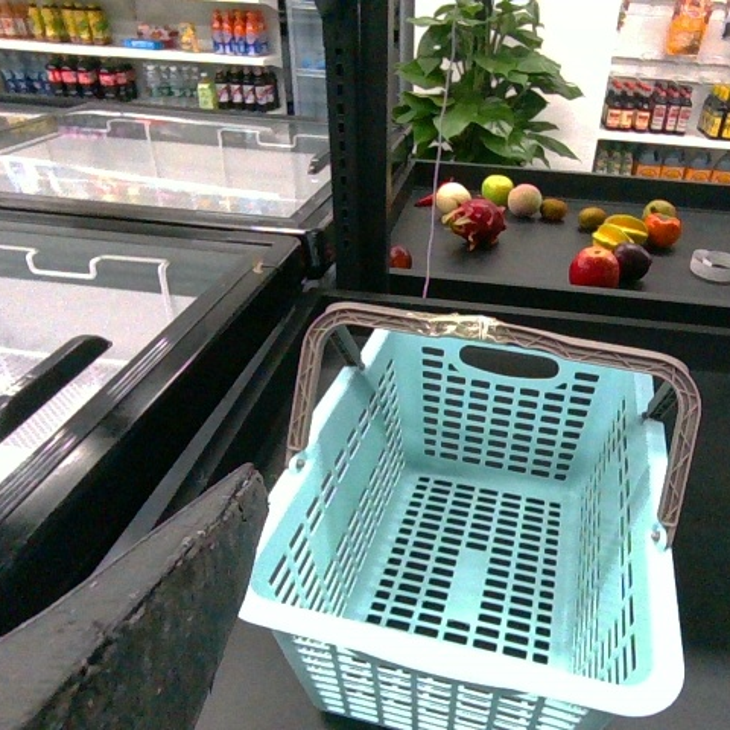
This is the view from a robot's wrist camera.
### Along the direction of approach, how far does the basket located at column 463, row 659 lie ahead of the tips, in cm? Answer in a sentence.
The axial distance from the jaws to the basket located at column 463, row 659 is 13.8 centimeters.

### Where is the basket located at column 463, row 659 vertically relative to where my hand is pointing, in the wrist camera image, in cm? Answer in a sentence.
According to the wrist camera, the basket located at column 463, row 659 sits relative to the claw's center line at 24.2 centimeters down.

